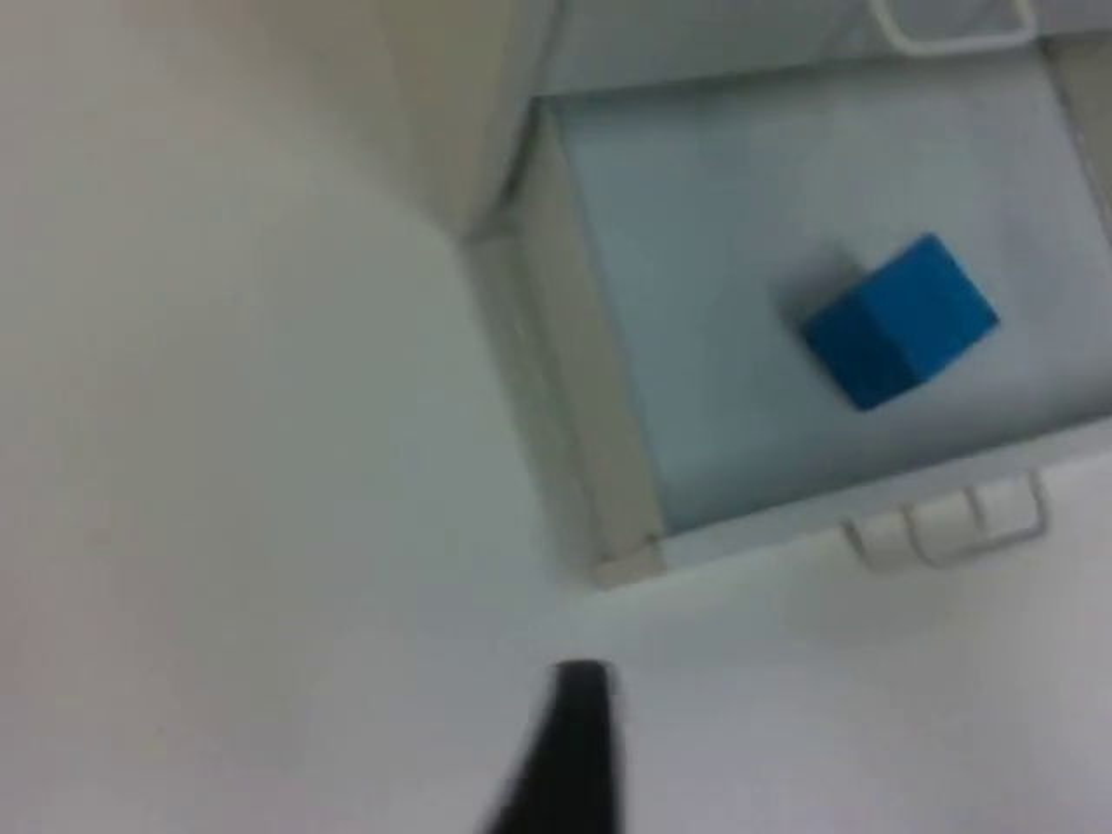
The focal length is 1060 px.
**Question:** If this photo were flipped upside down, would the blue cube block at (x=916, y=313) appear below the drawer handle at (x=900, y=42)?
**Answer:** No.

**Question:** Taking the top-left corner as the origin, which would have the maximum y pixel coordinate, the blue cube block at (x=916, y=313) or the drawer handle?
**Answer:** The blue cube block.

